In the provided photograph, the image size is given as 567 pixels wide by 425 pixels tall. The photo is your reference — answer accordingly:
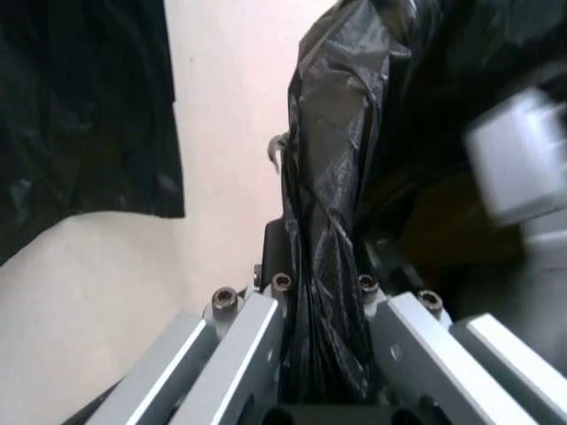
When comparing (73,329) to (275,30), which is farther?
(275,30)

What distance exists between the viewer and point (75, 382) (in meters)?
0.454

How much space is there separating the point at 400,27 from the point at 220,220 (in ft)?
1.637

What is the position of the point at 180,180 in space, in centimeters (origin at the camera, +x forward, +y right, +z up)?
(37.0, -13.1, 3.5)

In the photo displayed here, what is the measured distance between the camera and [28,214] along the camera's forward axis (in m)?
0.335

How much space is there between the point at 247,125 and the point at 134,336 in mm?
356

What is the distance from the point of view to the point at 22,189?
1.067 feet

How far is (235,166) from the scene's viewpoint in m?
0.560

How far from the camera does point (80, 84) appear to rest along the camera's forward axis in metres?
0.323

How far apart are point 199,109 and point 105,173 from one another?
163 mm

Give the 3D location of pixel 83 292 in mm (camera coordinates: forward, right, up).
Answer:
(424, -296, -86)

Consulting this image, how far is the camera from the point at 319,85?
113 mm

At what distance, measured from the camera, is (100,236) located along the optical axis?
418mm

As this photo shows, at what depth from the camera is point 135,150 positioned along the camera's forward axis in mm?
361

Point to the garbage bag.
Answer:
(332, 177)

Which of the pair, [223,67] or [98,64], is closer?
[98,64]

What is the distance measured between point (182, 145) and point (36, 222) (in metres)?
0.206

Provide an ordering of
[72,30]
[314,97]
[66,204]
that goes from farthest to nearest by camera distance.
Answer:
[66,204]
[72,30]
[314,97]
